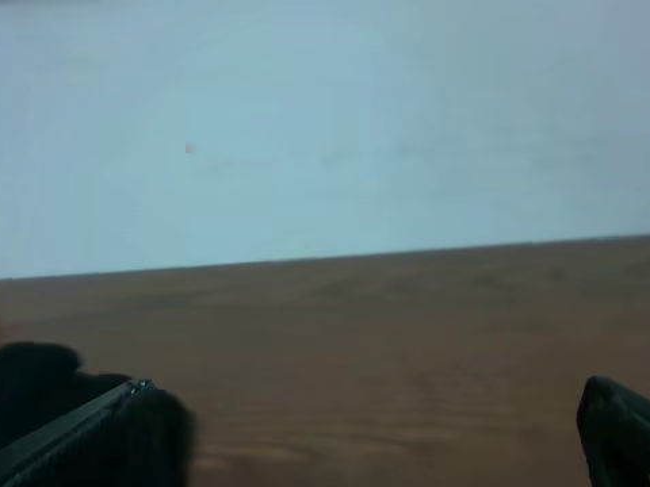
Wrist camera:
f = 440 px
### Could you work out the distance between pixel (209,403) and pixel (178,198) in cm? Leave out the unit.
32.1

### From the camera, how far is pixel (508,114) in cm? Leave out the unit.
55.4

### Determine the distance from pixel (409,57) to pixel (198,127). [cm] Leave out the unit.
28.3

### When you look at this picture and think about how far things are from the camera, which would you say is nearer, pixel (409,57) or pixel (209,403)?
pixel (209,403)

